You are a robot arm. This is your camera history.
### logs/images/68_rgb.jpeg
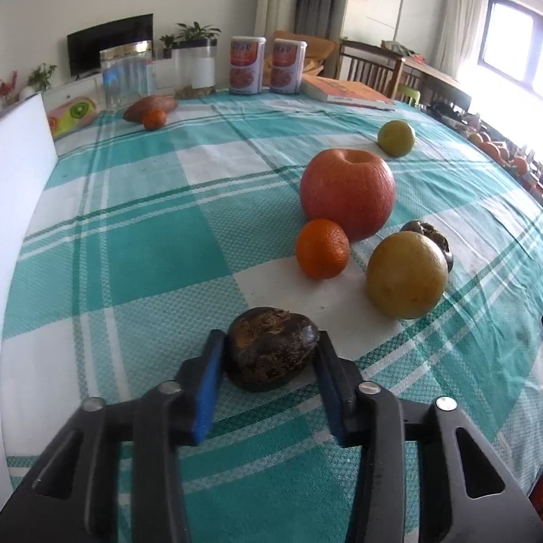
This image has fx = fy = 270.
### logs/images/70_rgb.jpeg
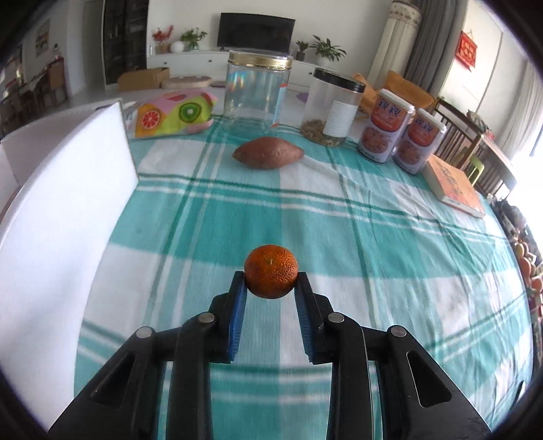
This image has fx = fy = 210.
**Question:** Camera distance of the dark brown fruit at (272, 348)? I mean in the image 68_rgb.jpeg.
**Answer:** 4.0 inches

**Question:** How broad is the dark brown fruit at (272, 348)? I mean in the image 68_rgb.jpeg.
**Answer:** 1.4 inches

